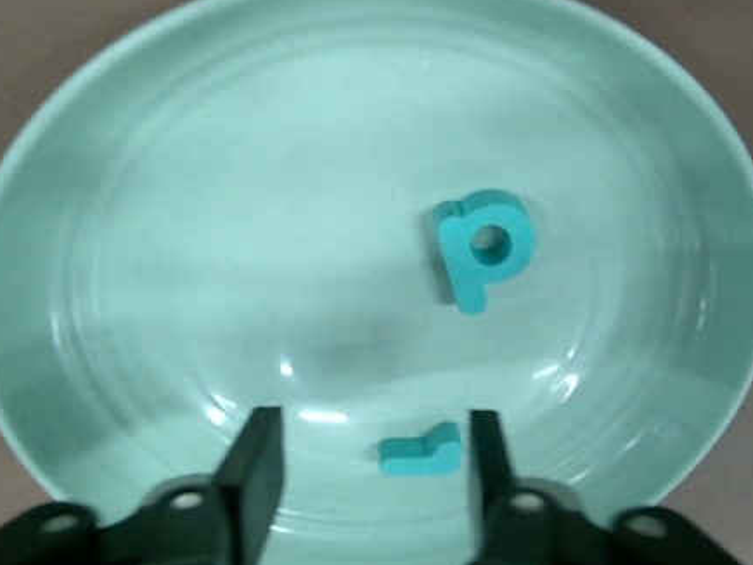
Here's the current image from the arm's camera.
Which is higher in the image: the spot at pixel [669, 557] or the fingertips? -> the fingertips
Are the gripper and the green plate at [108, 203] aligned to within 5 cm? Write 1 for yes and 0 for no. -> 0
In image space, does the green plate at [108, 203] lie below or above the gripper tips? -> above
